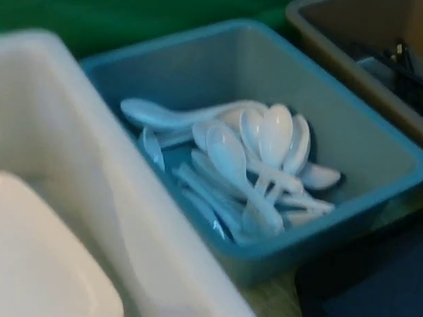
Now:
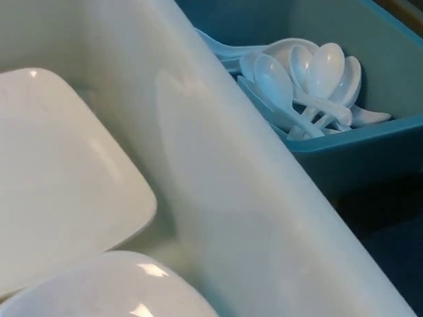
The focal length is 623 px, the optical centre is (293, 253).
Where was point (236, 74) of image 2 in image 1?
[190, 145]
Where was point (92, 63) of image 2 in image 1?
[47, 157]
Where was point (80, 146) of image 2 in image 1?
[44, 246]
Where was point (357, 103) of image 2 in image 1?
[309, 160]
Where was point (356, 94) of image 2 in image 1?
[306, 155]
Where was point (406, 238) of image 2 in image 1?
[360, 305]
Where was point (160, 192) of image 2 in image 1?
[125, 289]
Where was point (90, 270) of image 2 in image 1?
out of view
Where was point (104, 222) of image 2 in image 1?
out of view
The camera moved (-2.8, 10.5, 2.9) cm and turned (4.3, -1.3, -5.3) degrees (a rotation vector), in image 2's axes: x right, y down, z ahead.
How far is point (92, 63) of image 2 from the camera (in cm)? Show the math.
In image 1: (47, 157)
Lens distortion: small
Corrected for the turn = (47, 157) rotated by (-4.3, 1.3, 5.3) degrees = (73, 184)
Shift in y = 184 - 63 = 121 px
Pixels from centre = 184 - 253 = -69 px
Depth = (focal length * move down - pixels from centre * move ahead) / shift = (623 * 10.5 - (-69) * 2.9) / 121 = (6541.5 - (-200.1)) / 121 = 6741.6 / 121 = 55.7 cm
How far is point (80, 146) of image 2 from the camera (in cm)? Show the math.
In image 1: (44, 246)
Lens distortion: small
Corrected for the turn = (44, 246) rotated by (-4.3, 1.3, 5.3) degrees = (60, 270)
Shift in y = 270 - 146 = 124 px
Pixels from centre = 270 - 253 = 17 px
Depth = (focal length * move down - pixels from centre * move ahead) / shift = (623 * 10.5 - 17 * 2.9) / 124 = (6541.5 - 49.3) / 124 = 6492.2 / 124 = 52.4 cm
